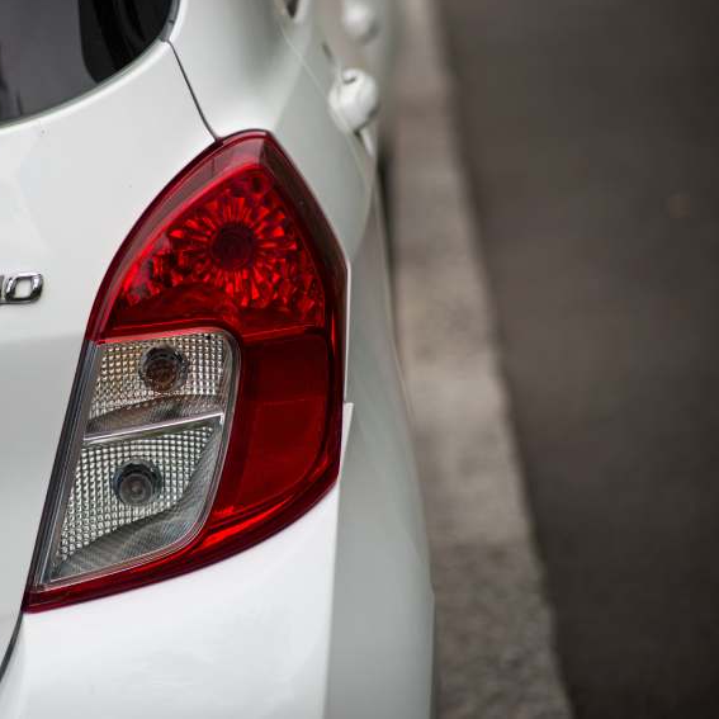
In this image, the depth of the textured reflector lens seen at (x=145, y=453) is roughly 1.42 m.
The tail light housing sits 1.42 m from the camera.
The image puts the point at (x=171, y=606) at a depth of 1.41 m.
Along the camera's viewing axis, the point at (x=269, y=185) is 1.41 m out.
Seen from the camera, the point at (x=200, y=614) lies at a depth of 1.40 m.
